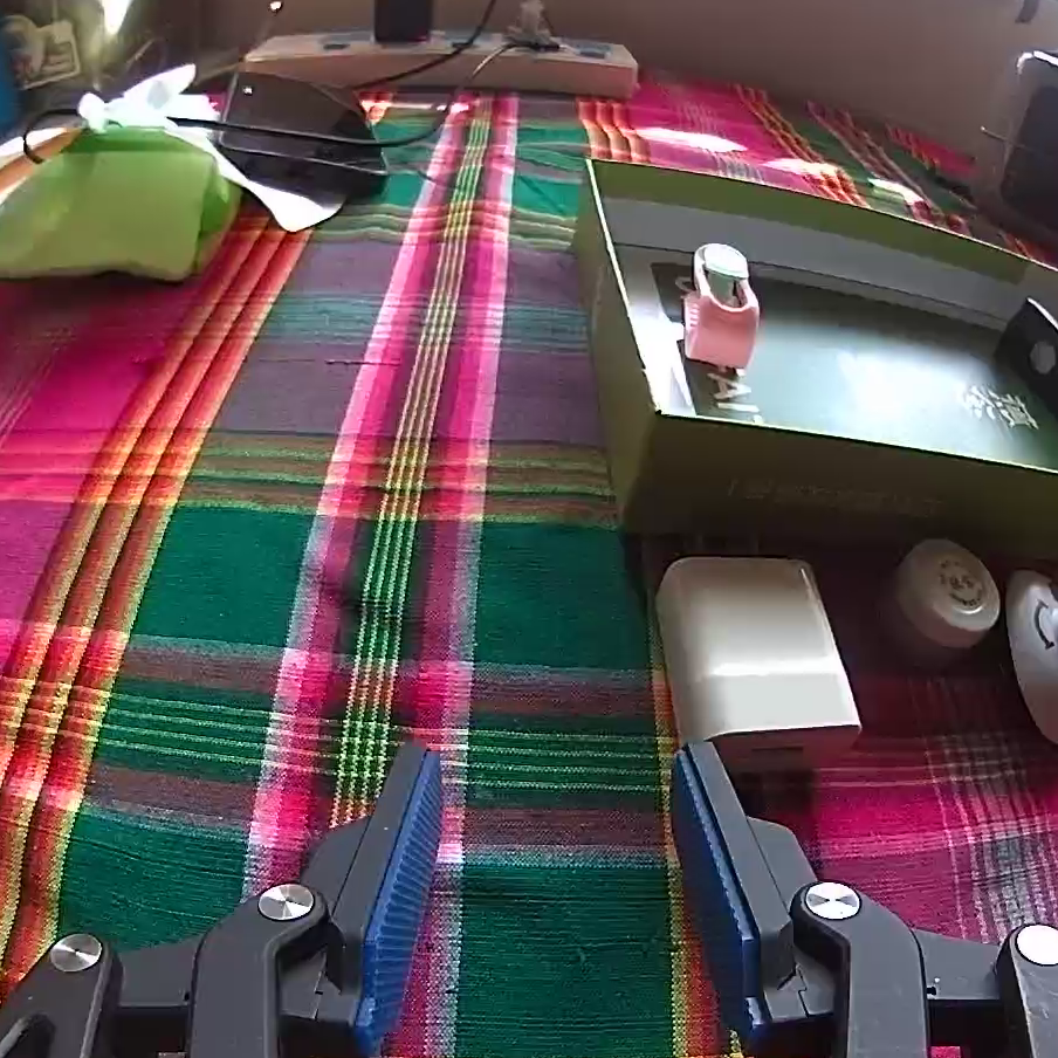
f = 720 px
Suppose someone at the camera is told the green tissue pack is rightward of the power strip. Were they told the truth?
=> no
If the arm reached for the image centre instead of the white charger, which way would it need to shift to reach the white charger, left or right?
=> right
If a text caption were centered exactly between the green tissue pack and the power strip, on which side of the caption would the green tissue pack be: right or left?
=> left
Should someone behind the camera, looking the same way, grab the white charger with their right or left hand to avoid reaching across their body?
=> right
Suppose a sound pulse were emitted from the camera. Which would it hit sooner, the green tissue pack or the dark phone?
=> the green tissue pack
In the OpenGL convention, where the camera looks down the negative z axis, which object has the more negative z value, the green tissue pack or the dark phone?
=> the dark phone
